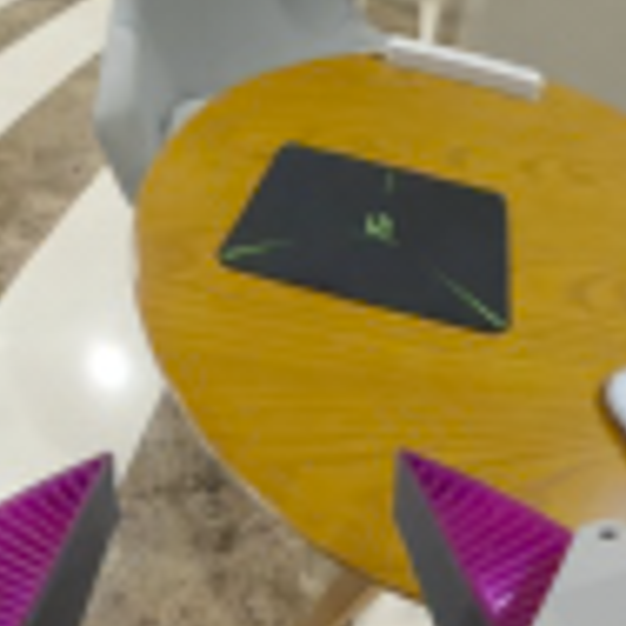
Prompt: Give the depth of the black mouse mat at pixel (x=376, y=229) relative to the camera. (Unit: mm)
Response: 525 millimeters

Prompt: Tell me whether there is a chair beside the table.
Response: Yes, a grey one.

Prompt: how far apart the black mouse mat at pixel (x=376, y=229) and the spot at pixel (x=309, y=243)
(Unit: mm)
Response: 67 millimeters

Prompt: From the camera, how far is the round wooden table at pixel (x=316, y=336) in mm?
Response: 433 millimeters

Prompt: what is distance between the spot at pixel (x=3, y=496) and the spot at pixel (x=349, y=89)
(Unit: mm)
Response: 1000 millimeters

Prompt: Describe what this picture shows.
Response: A gripper with purple ridged fingers is held near a round wooden table with a flat black mat with green markings on it, a white object at the table's far edge, and a grey chair behind it.

